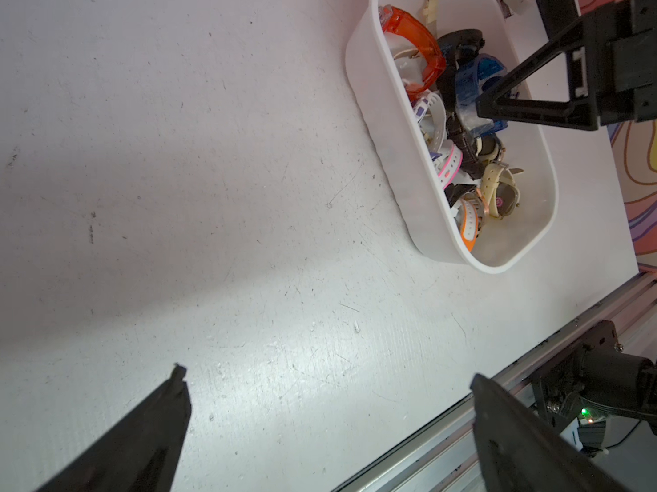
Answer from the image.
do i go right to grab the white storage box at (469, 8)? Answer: Yes.
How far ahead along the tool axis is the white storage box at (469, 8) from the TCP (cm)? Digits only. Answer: 28.4
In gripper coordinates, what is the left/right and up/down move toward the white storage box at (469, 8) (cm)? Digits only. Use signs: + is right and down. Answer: 13.9, -13.5
